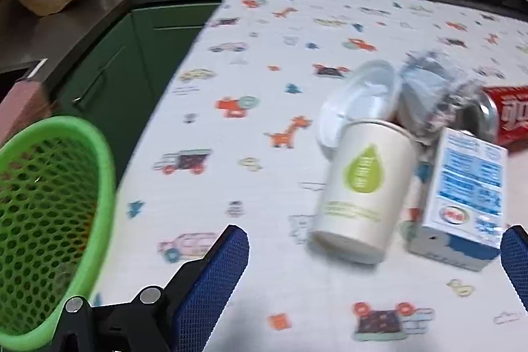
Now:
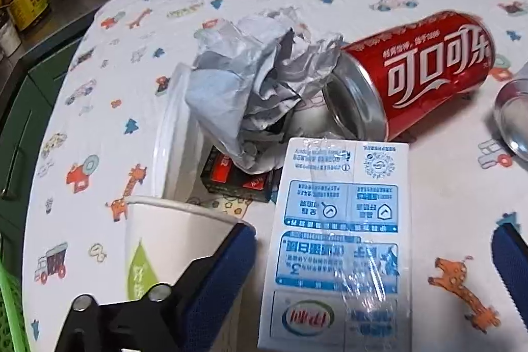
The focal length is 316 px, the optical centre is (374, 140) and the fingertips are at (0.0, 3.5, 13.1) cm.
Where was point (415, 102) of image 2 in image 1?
[512, 130]
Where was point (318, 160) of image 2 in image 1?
[461, 142]
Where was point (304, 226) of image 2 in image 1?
[453, 171]
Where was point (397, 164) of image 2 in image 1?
[502, 156]
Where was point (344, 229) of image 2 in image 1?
[474, 178]
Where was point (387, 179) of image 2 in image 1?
[496, 161]
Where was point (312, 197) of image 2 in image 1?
[457, 159]
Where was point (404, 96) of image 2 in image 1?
[509, 123]
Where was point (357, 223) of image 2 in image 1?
[481, 177]
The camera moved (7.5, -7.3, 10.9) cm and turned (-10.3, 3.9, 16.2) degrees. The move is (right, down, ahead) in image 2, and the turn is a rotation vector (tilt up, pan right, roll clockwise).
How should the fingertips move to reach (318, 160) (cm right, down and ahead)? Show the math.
Same point in image 1: (461, 142)
Lens distortion: small
Corrected for the turn = (461, 142) rotated by (10.3, -3.9, -16.2) degrees = (429, 64)
Shift in x = 429 - 318 = 111 px
Pixels from centre = 429 - 374 = 55 px
Depth = (focal length * move right - pixels from centre * move ahead) / shift = (316 * 7.5 - 55 * 10.9) / 111 = (2370 - 599.5) / 111 = 1770.5 / 111 = 16.0 cm
Right of the camera = (x - centre x) * depth / focal length = (318 - 374) * 16.0 / 316 = -2.8 cm
Down from the camera = (y - centre y) * depth / focal length = (160 - 140) * 16.0 / 316 = 1.0 cm
From the fingertips = (right, down, depth) - fingertips = (-2.8, 1.0, 16.0) - (0.0, 3.5, 13.1) = (-2.8, -2.5, 2.9) cm
Is that point where the fingertips would close? no
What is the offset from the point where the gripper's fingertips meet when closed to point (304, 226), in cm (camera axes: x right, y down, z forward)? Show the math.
Same point in image 1: (453, 171)
Lens distortion: small
Corrected for the turn = (453, 171) rotated by (10.3, -3.9, -16.2) degrees = (428, 95)
Shift in y = 95 - 226 = -131 px
Pixels from centre = 95 - 140 = -45 px
Depth = (focal length * move down - pixels from centre * move ahead) / shift = (316 * (-7.3) - (-45) * 10.9) / (-131) = (-2306.8 - (-490.5)) / (-131) = -1816.3 / (-131) = 13.9 cm
Right of the camera ≈ -3.2 cm
Down from the camera ≈ 4.0 cm
From the fingertips = (right, down, depth) - fingertips = (-3.2, 4.0, 13.9) - (0.0, 3.5, 13.1) = (-3.2, 0.5, 0.8) cm
Is that point where the fingertips would close? maybe
